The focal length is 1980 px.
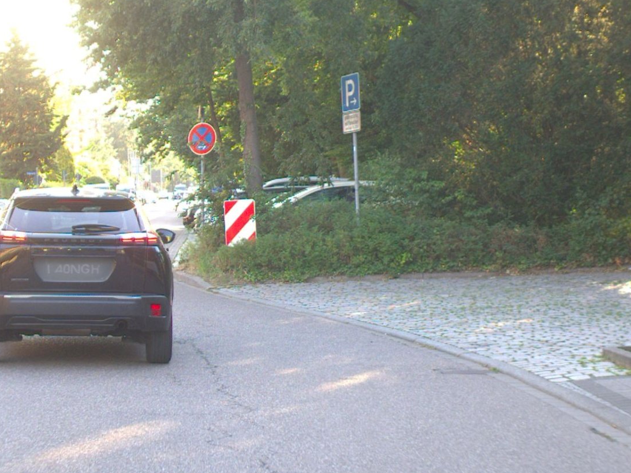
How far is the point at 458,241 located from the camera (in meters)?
32.2

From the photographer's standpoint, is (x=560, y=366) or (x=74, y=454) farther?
(x=560, y=366)

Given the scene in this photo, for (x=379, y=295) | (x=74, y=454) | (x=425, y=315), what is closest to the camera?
(x=74, y=454)

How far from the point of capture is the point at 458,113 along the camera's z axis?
32223 mm

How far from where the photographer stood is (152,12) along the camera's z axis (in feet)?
108

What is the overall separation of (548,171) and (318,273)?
13.4 ft

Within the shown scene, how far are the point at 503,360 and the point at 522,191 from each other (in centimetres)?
1496

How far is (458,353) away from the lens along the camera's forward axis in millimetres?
19381

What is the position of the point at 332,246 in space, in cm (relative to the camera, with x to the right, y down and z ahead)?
(28, 15, 3205)

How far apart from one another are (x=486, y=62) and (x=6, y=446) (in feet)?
69.9

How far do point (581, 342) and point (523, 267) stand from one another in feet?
41.8

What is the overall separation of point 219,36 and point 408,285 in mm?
6004

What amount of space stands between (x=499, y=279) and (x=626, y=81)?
12.9 feet

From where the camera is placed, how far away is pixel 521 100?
3194 cm

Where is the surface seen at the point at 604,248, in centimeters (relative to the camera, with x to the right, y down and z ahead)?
(464, 20, 3208)

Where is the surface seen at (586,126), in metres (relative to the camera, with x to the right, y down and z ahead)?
(4.40, -1.77, 32.28)

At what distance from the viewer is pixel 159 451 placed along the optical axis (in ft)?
37.9

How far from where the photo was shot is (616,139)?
3267 centimetres

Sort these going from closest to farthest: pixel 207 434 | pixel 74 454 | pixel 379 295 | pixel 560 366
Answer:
pixel 74 454 < pixel 207 434 < pixel 560 366 < pixel 379 295

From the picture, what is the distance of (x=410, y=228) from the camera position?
32.3 m

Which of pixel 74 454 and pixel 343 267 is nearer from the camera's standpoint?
pixel 74 454

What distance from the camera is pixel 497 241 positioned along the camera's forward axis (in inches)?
1270

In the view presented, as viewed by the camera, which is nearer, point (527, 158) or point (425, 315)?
point (425, 315)
